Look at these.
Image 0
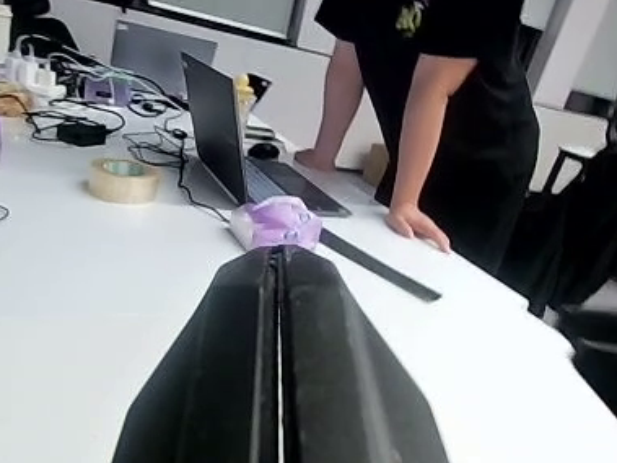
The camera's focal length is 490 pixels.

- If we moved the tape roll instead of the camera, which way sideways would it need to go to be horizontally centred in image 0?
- right
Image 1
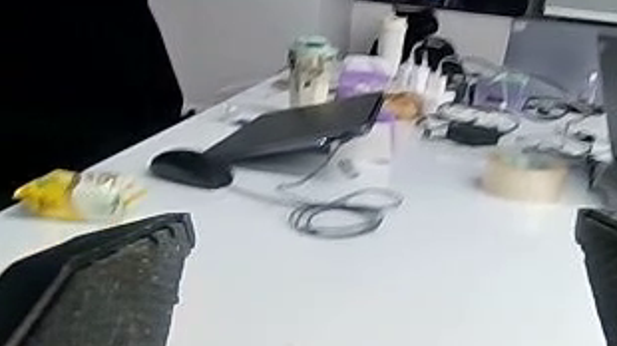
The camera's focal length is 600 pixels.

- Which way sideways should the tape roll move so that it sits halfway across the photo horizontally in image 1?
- left
